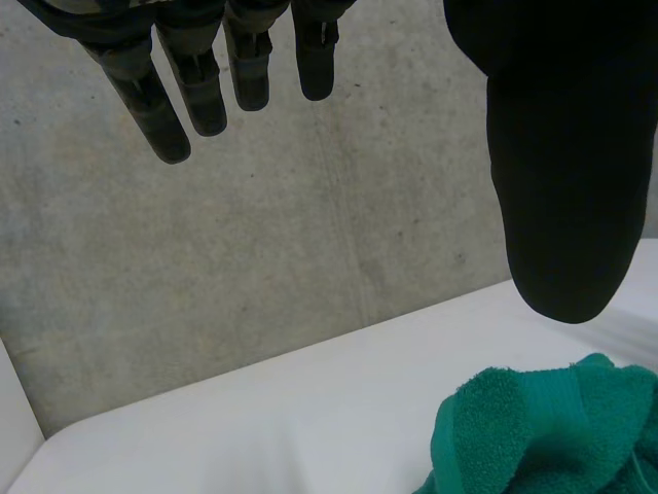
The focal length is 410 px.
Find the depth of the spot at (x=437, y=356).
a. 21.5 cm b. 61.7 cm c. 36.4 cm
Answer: b
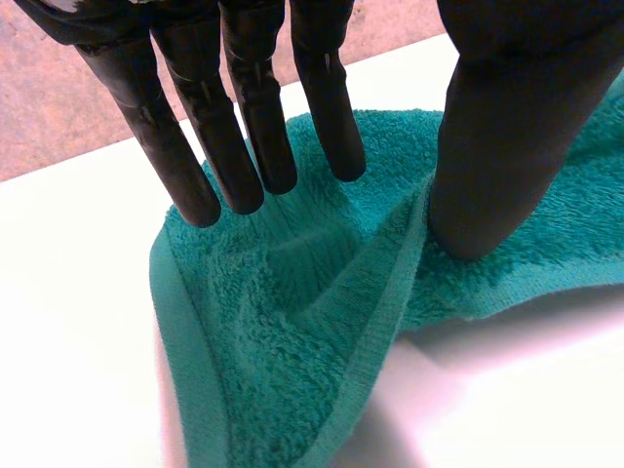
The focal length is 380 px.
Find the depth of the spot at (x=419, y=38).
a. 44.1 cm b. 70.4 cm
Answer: b
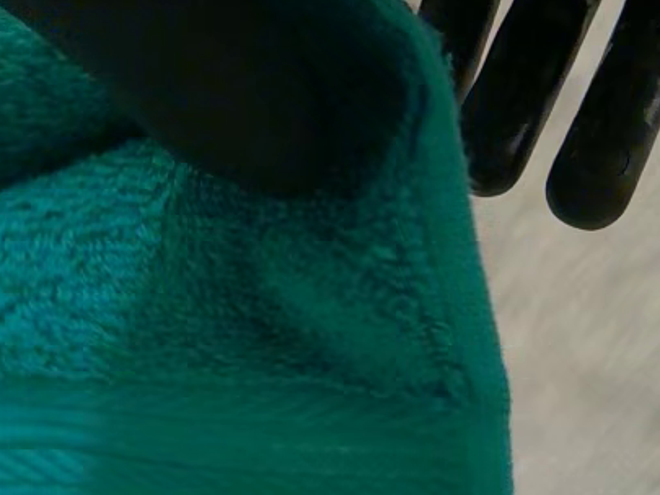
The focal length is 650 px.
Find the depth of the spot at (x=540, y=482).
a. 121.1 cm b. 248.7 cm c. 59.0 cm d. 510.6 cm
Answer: c
